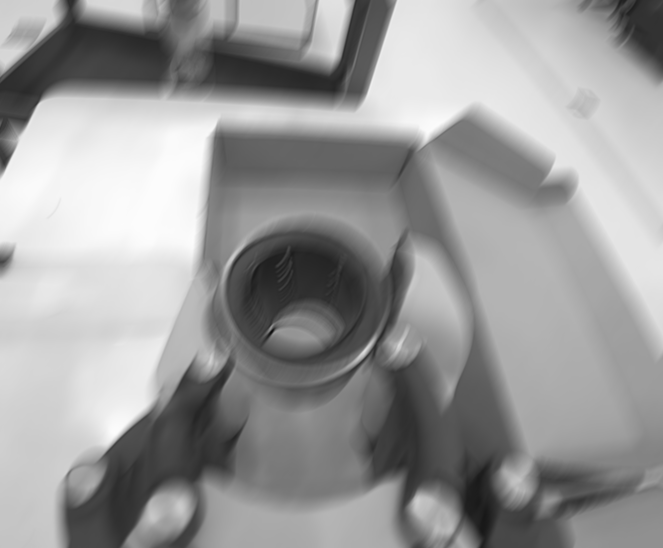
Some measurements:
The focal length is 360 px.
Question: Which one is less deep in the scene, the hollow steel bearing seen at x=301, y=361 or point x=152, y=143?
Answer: the hollow steel bearing seen at x=301, y=361

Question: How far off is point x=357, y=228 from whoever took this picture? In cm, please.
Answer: 38.7 cm

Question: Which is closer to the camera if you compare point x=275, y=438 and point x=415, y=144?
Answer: point x=275, y=438

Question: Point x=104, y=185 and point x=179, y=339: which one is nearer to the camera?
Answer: point x=179, y=339

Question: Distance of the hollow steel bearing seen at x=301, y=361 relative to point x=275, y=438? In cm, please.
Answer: 20.3 cm

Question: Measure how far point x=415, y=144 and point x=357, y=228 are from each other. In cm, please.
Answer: 10.9 cm

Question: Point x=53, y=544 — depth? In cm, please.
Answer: 21.7 cm

